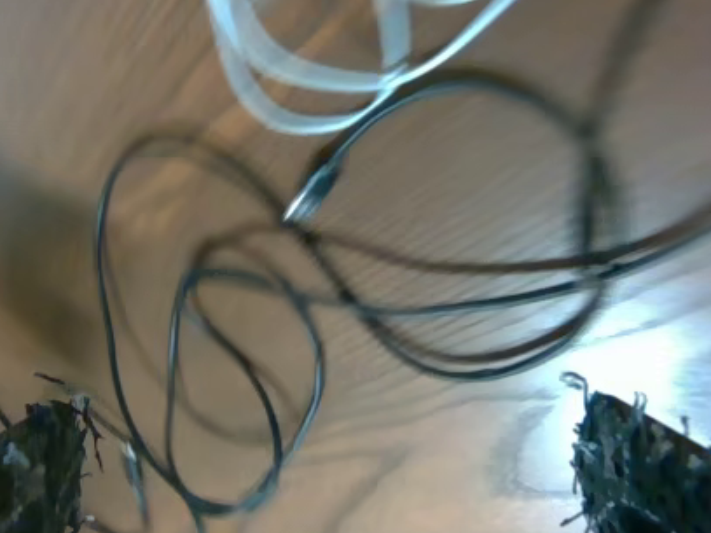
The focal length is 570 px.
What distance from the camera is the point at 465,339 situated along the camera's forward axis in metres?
0.264

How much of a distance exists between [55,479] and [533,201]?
0.636 feet

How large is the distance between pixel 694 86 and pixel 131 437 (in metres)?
0.418

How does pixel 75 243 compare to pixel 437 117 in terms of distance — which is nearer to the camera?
pixel 437 117

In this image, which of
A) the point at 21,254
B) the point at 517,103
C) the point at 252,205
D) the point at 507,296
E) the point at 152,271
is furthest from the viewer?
the point at 21,254

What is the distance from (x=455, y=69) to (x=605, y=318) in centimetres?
11.5

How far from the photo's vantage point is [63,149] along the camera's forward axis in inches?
13.82

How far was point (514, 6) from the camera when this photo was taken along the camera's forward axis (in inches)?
8.08

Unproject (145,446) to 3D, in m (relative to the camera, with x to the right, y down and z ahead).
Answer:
(-0.160, 0.137, 0.425)

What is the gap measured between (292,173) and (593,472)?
216 mm

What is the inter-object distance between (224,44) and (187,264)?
13.1 cm

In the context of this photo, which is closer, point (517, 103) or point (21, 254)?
point (517, 103)

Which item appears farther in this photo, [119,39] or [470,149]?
[119,39]

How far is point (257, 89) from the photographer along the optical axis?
0.268 m

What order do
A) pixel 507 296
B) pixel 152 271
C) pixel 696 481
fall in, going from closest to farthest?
pixel 696 481 < pixel 507 296 < pixel 152 271

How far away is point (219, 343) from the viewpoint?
1.131ft

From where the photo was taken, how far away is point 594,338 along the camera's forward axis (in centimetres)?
23.6

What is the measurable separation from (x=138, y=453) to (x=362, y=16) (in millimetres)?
361

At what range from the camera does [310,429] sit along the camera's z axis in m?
0.334

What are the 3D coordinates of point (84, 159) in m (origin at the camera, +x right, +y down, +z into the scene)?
(-0.172, -0.068, 0.345)

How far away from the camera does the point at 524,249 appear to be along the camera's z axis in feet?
0.775

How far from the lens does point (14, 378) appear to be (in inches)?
19.30

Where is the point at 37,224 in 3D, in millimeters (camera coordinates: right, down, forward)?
(-230, -30, 393)
